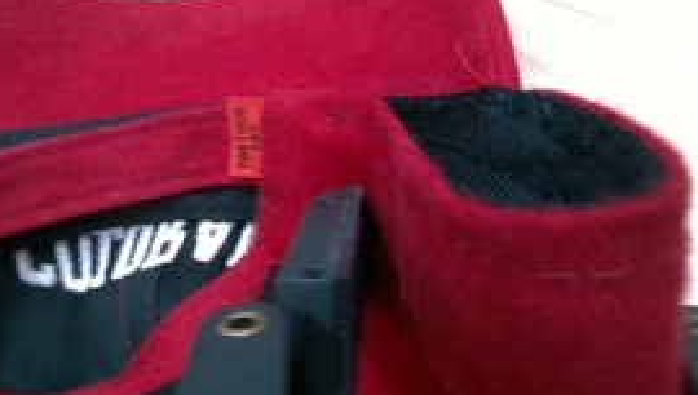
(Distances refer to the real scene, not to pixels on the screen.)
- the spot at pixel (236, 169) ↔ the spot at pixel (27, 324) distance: 2.2 in.
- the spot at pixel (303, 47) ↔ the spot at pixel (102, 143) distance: 2.8 in.
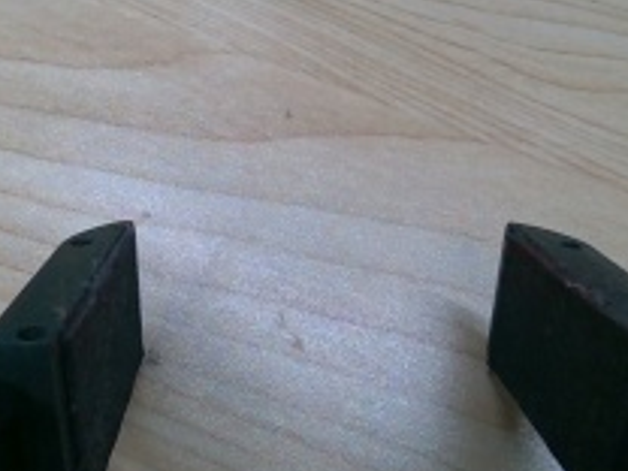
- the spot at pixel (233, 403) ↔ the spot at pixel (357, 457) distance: 0.8 in.
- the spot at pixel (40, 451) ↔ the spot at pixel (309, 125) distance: 3.4 in.
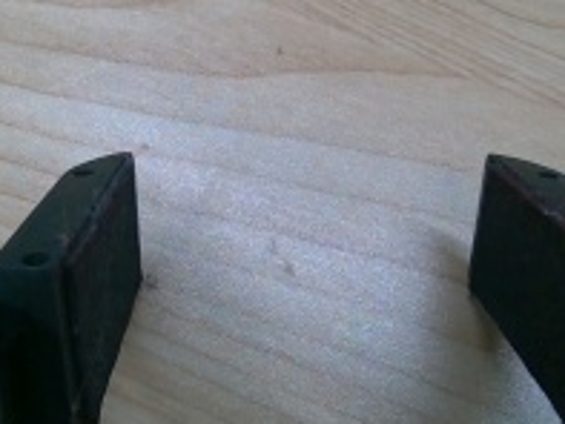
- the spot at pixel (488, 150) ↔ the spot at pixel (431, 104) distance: 0.6 in.
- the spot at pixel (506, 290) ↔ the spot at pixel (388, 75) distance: 2.3 in.
